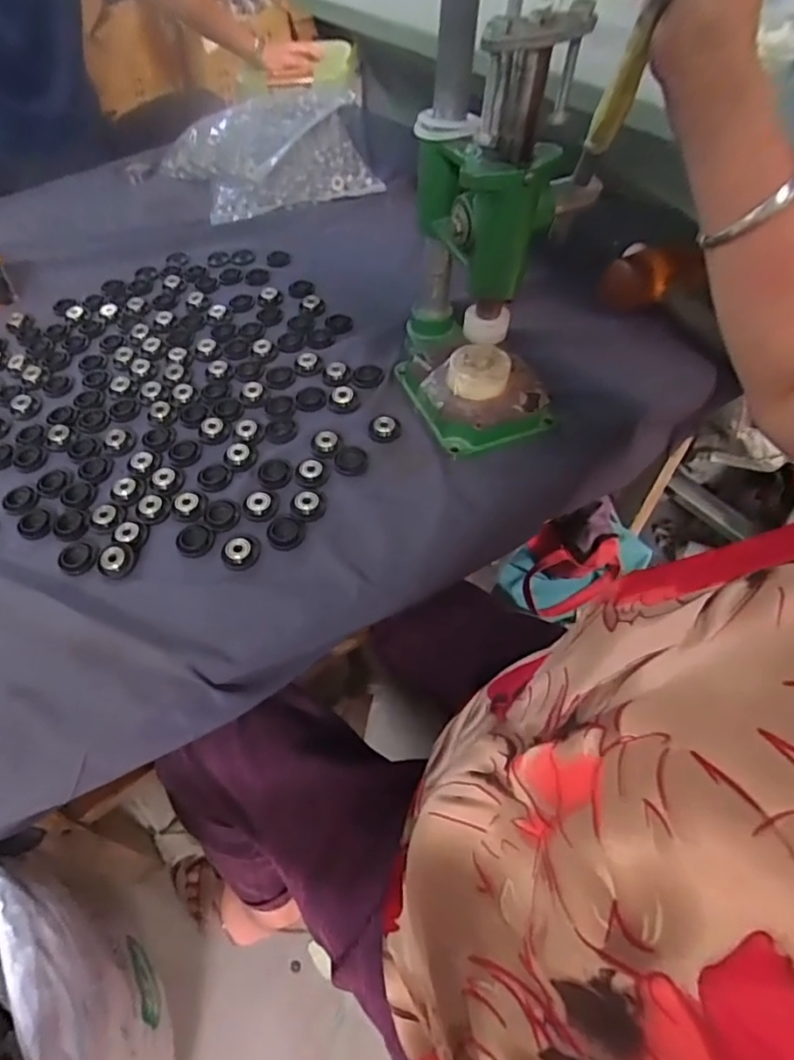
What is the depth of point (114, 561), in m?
0.497
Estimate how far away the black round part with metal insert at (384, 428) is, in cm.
57.0
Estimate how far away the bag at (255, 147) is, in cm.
90.9
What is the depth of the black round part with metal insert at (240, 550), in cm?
50.0
